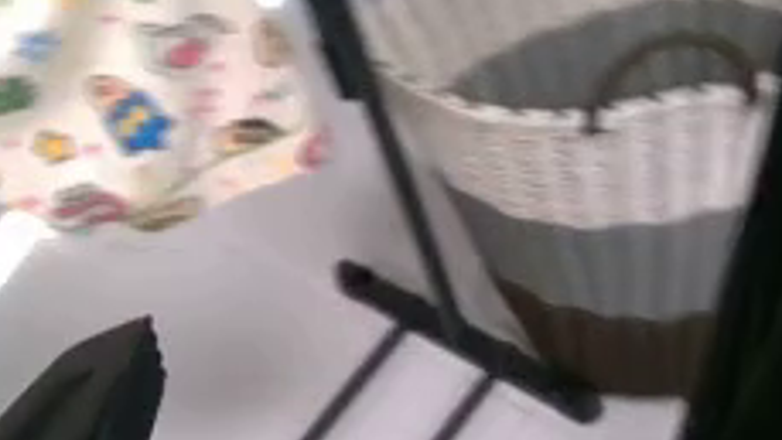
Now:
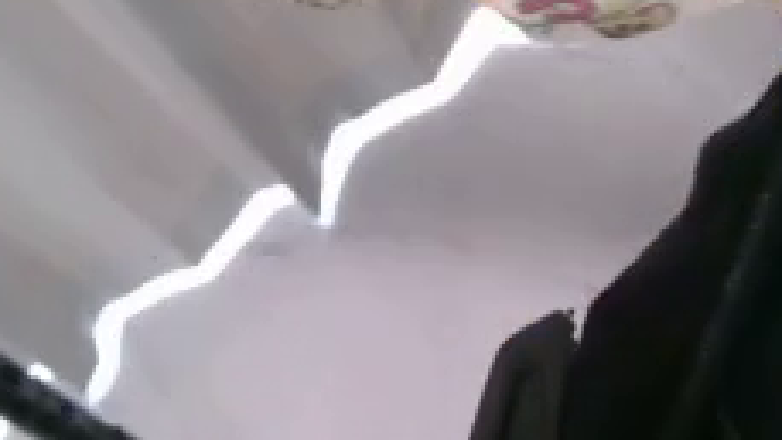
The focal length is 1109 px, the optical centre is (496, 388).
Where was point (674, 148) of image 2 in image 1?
[237, 318]
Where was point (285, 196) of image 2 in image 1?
out of view
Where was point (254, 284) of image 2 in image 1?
out of view
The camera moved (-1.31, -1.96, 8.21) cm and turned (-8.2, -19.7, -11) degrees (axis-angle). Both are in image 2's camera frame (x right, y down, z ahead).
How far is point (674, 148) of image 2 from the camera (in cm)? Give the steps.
Same point in image 1: (237, 318)
Lens distortion: small
With the camera's turn undone = (237, 318) rotated by (8.2, 19.7, 11) degrees = (654, 146)
Shift in x = 654 - 674 = -20 px
Pixels from centre = 654 - 496 = 158 px
Depth = (focal length * move right - pixels from centre * move ahead) / shift = (1109 * (-1.31) - 158 * 8.21) / (-20) = (-1452.79 - 1297.18) / (-20) = -2749.97 / (-20) = 137.5 cm
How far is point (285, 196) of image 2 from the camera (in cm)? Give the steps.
Same point in image 1: out of view, so can't triangulate
Depth by eye ~ 155.9 cm
